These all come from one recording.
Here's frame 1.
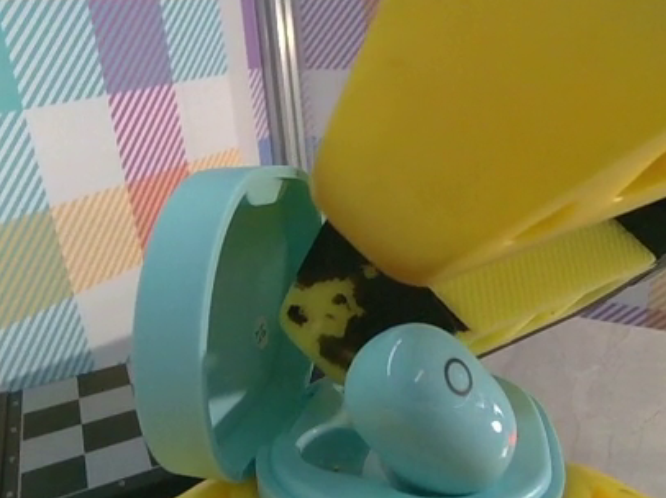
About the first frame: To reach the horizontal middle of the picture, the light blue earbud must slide left.
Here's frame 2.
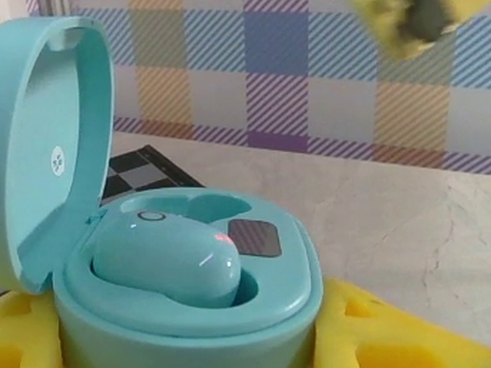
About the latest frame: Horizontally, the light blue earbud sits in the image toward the left.
